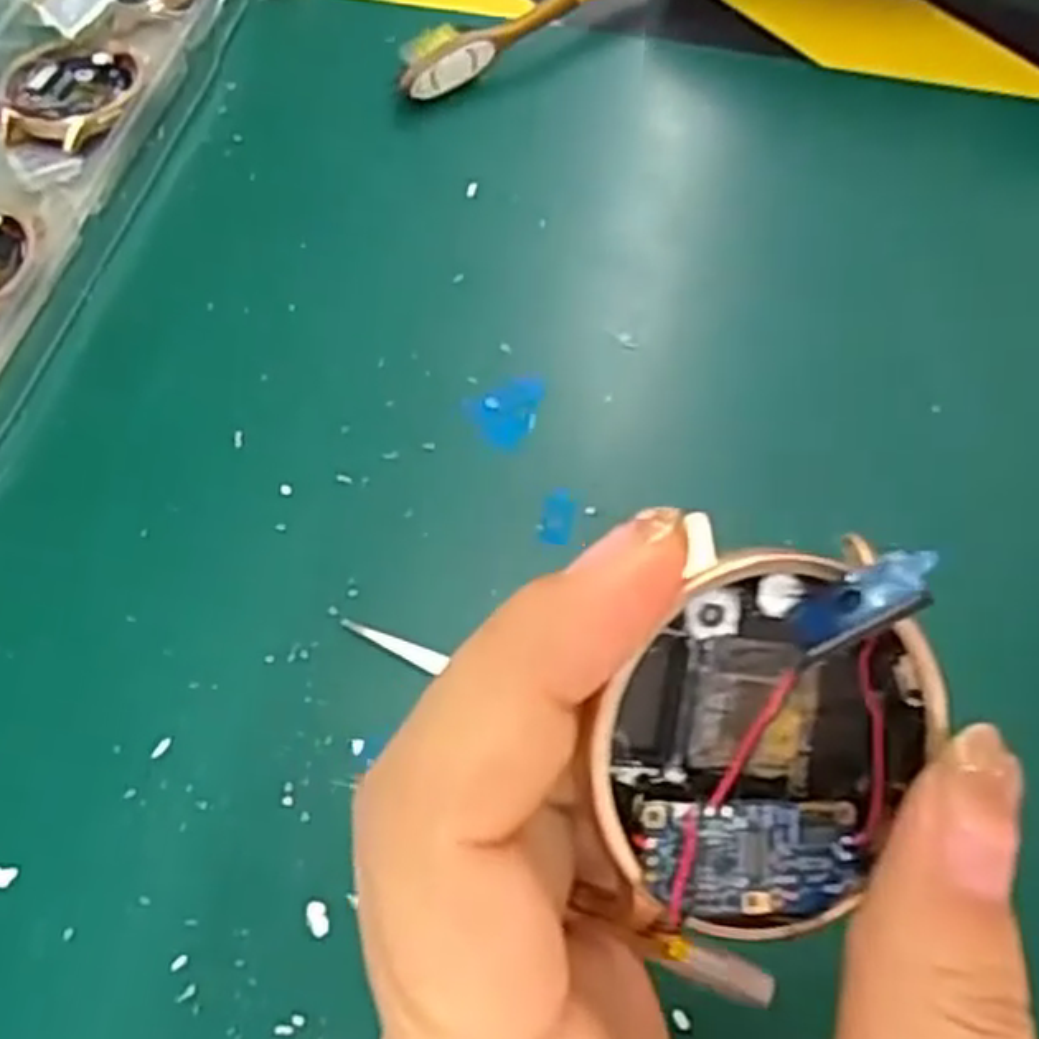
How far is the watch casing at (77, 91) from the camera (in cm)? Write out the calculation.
Edges: (0, 96), (137, 96)
True span ≈ 4.3 cm
Span in pixels = 137 - 0 = 137 px
Focal length ≈ 1070 px
Depth = focal length · true span / span in pixels = 1070 · 4.3 / 137 = 33.6 cm
